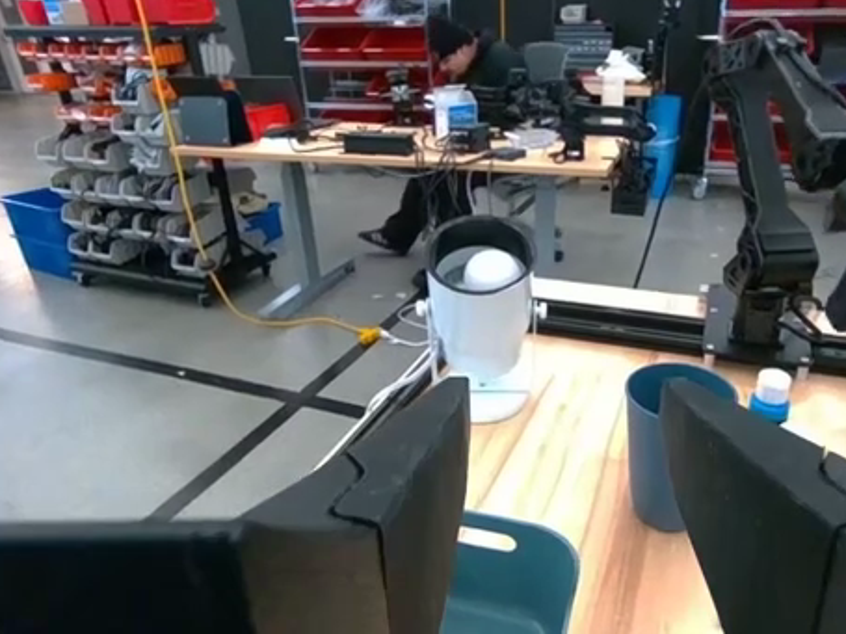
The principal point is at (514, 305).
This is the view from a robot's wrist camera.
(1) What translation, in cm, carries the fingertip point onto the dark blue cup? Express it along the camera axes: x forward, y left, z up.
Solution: (37.0, -9.9, -13.0)
